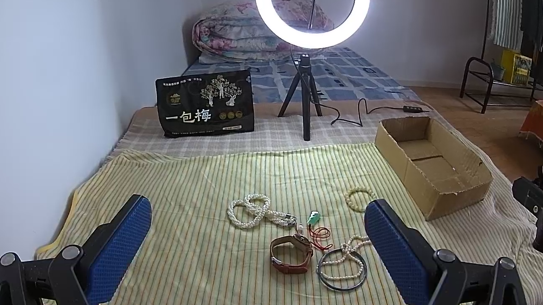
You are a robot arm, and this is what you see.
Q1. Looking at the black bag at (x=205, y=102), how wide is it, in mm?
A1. My estimate is 150 millimetres.

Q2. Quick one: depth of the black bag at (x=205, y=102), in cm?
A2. Close to 61.9 centimetres.

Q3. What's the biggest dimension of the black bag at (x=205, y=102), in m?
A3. Probably 0.239 metres.

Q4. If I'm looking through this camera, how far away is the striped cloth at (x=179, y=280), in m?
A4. Around 0.293 metres.

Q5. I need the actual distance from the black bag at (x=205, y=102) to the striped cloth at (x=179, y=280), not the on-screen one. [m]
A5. Around 0.421 metres.

